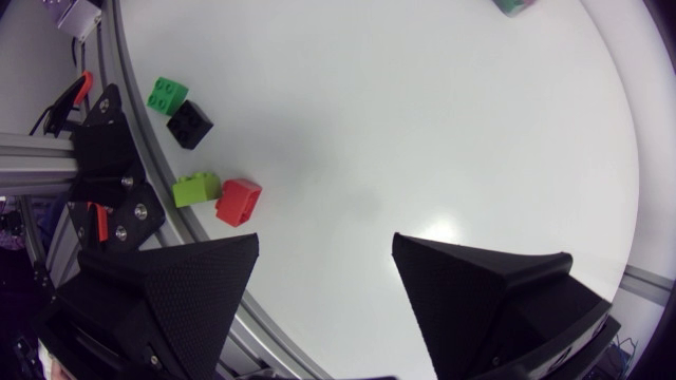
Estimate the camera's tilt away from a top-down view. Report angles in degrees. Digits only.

4

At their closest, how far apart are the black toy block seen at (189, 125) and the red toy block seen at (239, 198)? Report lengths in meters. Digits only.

0.05

